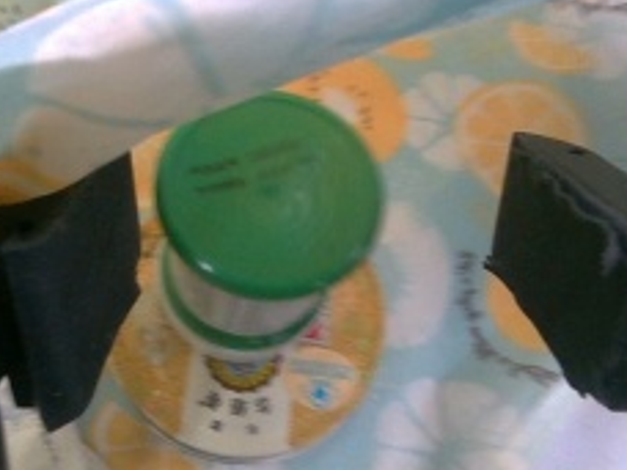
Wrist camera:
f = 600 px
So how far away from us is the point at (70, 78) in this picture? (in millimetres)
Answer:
Looks like 70 mm.
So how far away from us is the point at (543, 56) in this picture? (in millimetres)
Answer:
Looks like 231 mm.
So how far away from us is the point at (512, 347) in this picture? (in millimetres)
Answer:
Looks like 179 mm.
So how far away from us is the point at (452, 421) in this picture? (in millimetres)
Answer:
Looks like 168 mm.
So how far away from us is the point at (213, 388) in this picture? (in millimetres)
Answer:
Looks like 138 mm.
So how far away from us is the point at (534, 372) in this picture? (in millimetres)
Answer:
Looks like 178 mm.
